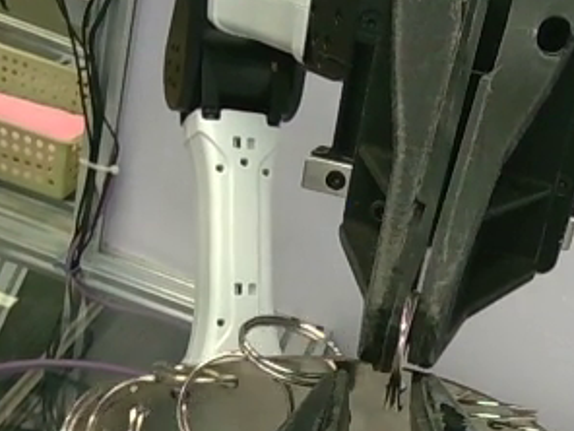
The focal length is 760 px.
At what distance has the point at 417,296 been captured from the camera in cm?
14.3

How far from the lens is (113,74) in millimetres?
803

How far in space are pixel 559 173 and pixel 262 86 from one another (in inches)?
15.06

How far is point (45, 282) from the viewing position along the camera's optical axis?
0.869m

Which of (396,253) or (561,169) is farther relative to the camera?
(561,169)

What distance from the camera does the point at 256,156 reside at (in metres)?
0.553

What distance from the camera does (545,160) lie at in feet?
0.628

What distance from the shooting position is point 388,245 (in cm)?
14.7

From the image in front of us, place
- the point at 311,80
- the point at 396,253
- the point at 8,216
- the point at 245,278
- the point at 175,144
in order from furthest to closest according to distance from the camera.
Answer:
the point at 8,216
the point at 175,144
the point at 311,80
the point at 245,278
the point at 396,253

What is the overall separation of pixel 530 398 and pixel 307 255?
30.9cm

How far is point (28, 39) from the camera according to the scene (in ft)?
4.418

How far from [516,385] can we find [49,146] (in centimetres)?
61.4

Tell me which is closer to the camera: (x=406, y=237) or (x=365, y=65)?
(x=406, y=237)

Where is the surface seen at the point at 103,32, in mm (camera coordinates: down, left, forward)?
(-176, 175, 786)

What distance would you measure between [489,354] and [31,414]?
484 mm

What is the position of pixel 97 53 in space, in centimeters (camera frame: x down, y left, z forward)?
(-15.8, 18.4, 79.9)

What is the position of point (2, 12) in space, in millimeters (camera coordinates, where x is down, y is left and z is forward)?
(-329, 462, 1355)

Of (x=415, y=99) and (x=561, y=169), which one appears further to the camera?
(x=561, y=169)

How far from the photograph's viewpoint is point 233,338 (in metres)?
0.531

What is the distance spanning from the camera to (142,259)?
903 mm

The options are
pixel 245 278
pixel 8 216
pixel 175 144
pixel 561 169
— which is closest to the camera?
pixel 561 169

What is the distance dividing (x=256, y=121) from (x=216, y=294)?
126 millimetres

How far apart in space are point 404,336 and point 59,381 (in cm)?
66.7
